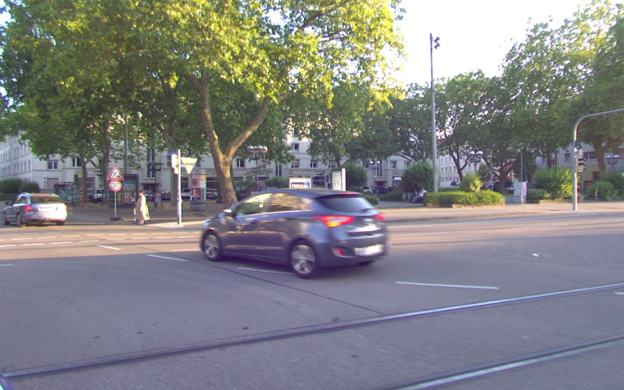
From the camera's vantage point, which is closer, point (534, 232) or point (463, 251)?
point (463, 251)

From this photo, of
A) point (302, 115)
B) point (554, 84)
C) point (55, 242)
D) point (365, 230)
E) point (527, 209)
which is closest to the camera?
point (365, 230)

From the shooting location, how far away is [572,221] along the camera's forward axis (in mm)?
19236

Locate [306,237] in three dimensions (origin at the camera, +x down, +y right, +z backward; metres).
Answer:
(0.65, -0.08, -6.68)

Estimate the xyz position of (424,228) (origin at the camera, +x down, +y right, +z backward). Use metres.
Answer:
(0.52, 1.82, -6.71)

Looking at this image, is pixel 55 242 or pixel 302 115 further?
pixel 302 115

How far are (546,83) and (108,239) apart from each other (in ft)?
167

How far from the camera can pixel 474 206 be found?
2716cm

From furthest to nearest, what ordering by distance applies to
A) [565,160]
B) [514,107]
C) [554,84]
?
1. [565,160]
2. [514,107]
3. [554,84]

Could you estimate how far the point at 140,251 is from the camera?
34.9 ft

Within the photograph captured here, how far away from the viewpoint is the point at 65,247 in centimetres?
1202

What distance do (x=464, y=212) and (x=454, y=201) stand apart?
81.0 inches

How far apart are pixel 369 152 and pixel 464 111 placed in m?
15.5

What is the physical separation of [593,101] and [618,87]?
219cm

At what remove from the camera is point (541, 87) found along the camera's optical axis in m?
50.2

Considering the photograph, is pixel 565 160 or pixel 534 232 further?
pixel 565 160

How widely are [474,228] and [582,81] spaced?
48.3 m

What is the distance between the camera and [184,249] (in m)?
11.0

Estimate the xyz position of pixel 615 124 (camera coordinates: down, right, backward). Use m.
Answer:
(-6.13, 27.20, -36.13)

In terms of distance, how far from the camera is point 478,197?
27.9 m

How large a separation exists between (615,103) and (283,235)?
42.6m

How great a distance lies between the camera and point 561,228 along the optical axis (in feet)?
51.4

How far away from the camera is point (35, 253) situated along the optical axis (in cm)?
1061
